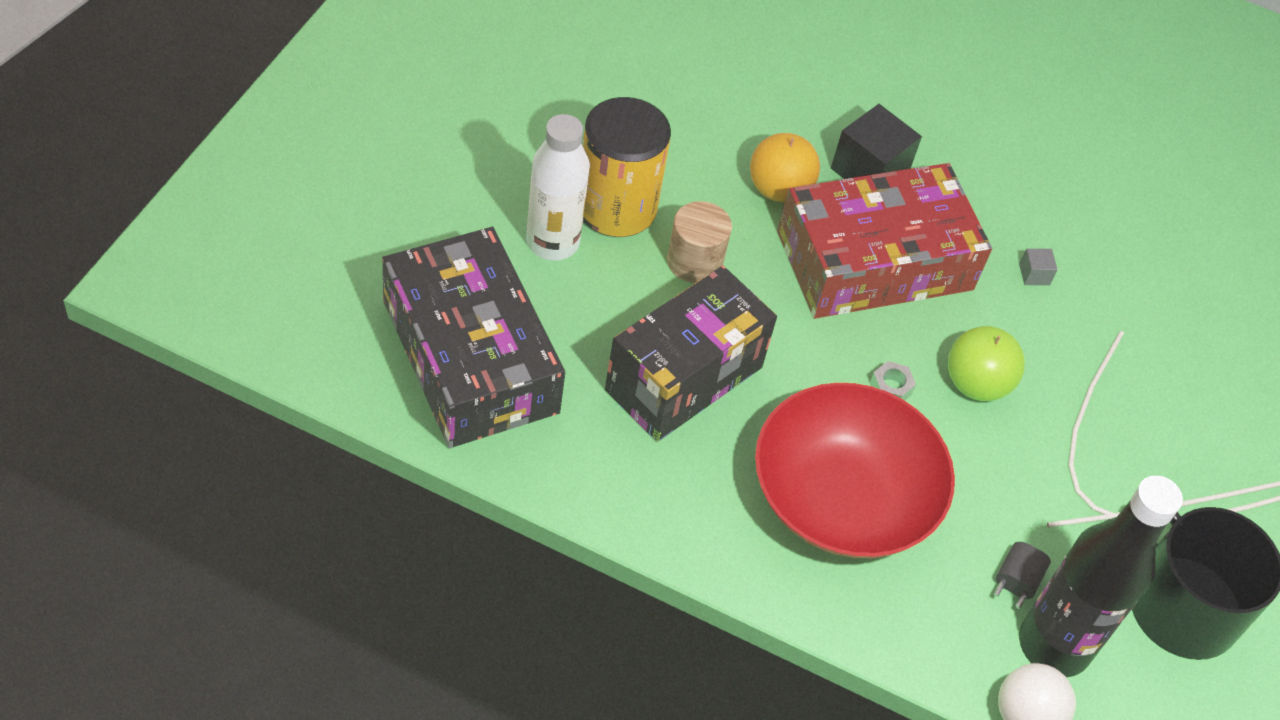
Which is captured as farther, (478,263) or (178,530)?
(178,530)

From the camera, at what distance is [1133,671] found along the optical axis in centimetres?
134.4

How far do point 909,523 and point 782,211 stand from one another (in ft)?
1.045

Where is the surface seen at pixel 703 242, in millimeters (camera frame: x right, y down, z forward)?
(54, -101, 1473)

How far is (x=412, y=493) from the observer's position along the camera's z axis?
209.9 centimetres

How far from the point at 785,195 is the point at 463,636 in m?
0.733

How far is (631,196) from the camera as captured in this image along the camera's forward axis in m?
1.486

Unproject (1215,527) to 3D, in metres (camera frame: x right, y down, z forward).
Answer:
(0.455, 0.133, 1.358)

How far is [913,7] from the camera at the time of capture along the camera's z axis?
5.735 ft

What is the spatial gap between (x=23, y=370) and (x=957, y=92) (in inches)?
47.38

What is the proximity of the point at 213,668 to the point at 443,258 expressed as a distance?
0.751 m

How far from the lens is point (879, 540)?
1.375 m

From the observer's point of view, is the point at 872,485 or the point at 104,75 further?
the point at 104,75

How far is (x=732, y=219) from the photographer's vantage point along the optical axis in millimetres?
1562

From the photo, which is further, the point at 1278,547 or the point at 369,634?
the point at 369,634

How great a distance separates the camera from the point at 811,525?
138.1cm

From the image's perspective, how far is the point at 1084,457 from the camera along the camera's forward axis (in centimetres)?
145.4
